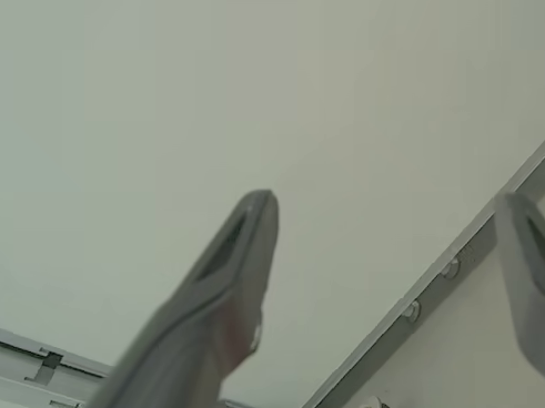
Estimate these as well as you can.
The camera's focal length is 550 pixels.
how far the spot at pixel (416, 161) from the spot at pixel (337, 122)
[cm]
Close to 12.3 cm.
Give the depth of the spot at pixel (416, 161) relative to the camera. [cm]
It's roughly 71.6 cm from the lens.
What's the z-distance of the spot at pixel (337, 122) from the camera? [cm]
I'd estimate 69.1 cm.
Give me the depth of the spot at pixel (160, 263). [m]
The camera is 0.819 m from the spot at pixel (160, 263).
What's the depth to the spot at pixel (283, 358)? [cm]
Estimated at 92.6 cm.
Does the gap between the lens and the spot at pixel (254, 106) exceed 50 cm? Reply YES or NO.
YES
